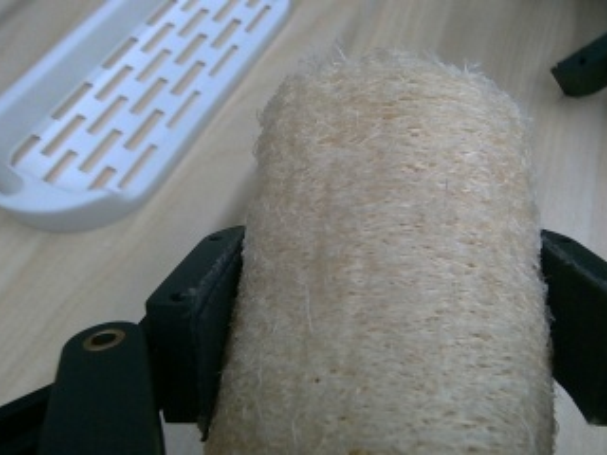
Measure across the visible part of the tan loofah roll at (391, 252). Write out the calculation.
Physical size ≈ 4.9 cm
Edge pixels: (243, 252), (539, 252)
Size in the image = 539 - 243 = 296 px
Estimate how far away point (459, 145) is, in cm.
6.2
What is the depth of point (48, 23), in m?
0.197
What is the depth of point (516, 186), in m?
0.066
